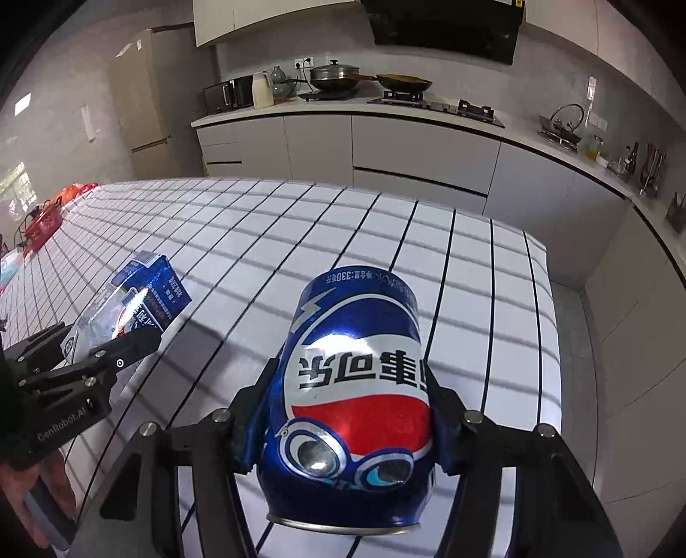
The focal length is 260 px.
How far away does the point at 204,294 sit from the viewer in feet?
0.665

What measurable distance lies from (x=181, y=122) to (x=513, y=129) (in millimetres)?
2163

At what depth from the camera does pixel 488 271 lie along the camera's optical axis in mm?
209

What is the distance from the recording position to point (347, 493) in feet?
0.201

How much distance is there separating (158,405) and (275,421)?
127 mm

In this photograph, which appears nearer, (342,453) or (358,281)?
(342,453)

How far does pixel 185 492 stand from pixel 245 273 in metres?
0.176

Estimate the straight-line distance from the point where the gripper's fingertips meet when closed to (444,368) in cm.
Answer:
6.7

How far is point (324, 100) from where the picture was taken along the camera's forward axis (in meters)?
1.211

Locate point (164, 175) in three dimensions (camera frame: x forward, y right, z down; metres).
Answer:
(1.589, -1.454, -0.974)

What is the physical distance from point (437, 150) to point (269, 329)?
4.120 feet

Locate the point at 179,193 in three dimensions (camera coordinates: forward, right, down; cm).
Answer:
(35.7, -28.1, -17.3)

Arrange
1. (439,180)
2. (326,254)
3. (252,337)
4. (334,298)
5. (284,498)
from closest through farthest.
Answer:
1. (284,498)
2. (334,298)
3. (252,337)
4. (326,254)
5. (439,180)

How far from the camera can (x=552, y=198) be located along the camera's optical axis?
954 mm

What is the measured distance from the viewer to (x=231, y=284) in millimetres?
208

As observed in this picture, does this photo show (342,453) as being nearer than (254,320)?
Yes

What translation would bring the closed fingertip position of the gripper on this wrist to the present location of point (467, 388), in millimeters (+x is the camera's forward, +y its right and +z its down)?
(15, 74, 20)

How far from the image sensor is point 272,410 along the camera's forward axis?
82mm

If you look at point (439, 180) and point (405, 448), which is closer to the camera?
point (405, 448)

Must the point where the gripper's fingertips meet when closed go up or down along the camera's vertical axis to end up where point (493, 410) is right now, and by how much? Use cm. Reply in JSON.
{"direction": "down", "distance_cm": 3.4}

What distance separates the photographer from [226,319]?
0.605 ft

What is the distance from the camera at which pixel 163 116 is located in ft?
3.932

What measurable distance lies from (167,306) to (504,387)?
0.225 m

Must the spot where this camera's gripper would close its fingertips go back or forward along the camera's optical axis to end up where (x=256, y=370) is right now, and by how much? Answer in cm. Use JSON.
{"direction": "forward", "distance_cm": 2.9}

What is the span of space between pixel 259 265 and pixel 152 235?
0.658ft

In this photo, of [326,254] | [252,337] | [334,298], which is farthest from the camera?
[326,254]

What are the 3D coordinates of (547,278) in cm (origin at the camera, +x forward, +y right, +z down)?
(21.4, 20.9, -1.8)
